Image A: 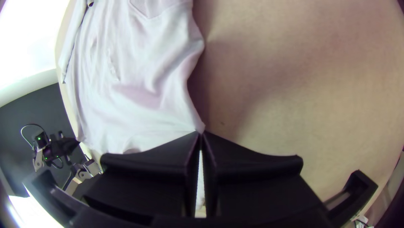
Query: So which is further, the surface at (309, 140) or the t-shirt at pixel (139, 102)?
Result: the t-shirt at pixel (139, 102)
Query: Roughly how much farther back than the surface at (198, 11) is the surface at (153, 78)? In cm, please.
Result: 2.5cm
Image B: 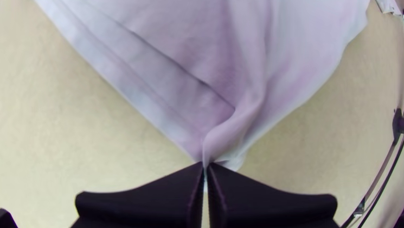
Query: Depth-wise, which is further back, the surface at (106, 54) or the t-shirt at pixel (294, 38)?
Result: the t-shirt at pixel (294, 38)
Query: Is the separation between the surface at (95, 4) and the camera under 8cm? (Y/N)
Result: N
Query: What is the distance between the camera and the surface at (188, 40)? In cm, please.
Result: 13.1cm
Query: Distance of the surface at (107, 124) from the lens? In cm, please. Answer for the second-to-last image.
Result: 23.5cm
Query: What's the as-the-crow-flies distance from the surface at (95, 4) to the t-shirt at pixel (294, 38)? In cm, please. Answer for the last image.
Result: 17.5cm
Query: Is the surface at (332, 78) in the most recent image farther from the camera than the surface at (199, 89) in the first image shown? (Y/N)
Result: Y
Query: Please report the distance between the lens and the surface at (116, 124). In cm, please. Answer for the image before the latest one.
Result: 21.3cm
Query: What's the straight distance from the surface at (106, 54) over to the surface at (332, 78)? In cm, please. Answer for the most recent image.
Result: 20.9cm
